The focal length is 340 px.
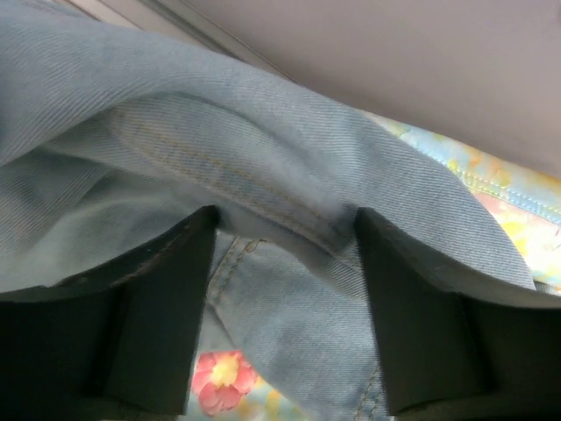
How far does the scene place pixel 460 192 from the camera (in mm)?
152

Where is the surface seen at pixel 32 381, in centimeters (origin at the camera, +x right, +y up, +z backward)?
(-3.7, -2.4, -4.9)

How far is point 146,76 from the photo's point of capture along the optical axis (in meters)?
0.122

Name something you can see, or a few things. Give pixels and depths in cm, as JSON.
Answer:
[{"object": "skirt", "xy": [264, 132], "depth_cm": 14.1}]

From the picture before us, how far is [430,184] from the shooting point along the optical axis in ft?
0.479

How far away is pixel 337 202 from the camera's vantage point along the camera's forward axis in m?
0.146

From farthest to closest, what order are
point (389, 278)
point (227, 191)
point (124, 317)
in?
point (227, 191) > point (389, 278) > point (124, 317)

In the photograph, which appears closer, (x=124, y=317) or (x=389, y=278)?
(x=124, y=317)

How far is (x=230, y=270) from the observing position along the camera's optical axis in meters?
0.191

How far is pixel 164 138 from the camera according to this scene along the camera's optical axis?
131mm

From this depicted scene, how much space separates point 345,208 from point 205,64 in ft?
0.267

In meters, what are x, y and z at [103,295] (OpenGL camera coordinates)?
(-0.035, -0.015, -0.065)

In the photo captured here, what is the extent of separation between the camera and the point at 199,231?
128 mm

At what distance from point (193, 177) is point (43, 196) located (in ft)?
0.228

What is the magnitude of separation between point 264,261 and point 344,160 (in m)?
0.077

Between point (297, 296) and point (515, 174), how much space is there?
12.7cm

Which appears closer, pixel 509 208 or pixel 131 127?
pixel 131 127

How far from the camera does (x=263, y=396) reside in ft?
0.728
